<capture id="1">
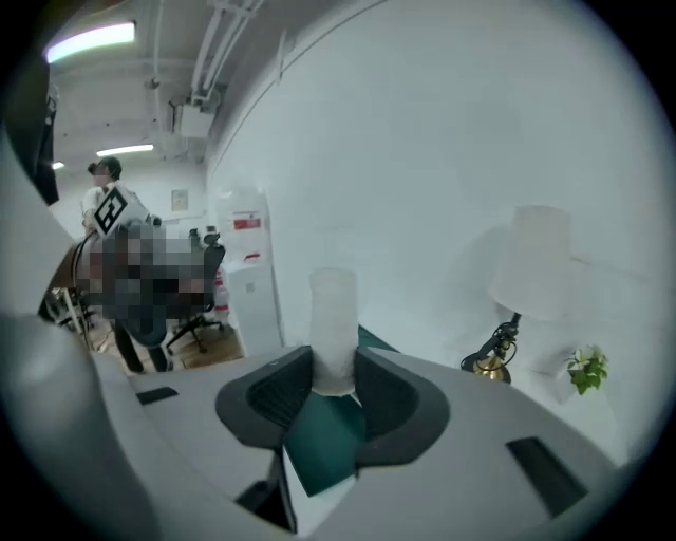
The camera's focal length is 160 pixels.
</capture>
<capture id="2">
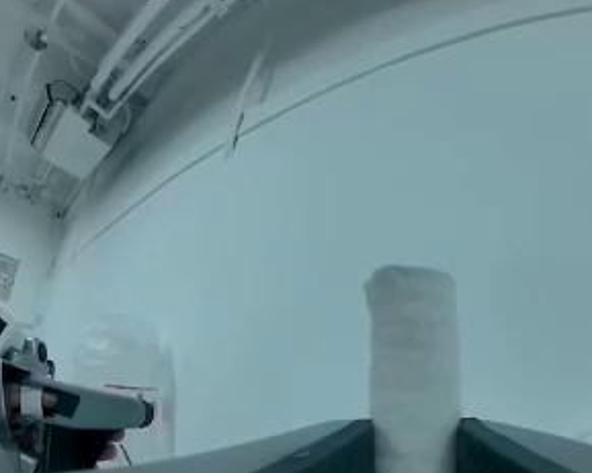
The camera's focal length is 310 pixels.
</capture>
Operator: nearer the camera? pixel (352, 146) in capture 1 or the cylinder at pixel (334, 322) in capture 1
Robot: The cylinder at pixel (334, 322) in capture 1.
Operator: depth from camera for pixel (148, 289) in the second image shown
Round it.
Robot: 144 cm.
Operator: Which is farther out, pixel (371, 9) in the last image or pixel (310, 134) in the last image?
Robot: Pixel (371, 9) in the last image.
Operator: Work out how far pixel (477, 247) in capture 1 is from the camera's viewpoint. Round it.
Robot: 32 cm.
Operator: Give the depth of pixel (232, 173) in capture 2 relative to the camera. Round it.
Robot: 131 cm.
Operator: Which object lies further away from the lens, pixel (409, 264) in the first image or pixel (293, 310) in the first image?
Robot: Pixel (293, 310) in the first image.
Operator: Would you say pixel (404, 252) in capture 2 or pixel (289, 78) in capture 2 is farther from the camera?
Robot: Pixel (289, 78) in capture 2.
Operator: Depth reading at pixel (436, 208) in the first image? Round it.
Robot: 37 cm.
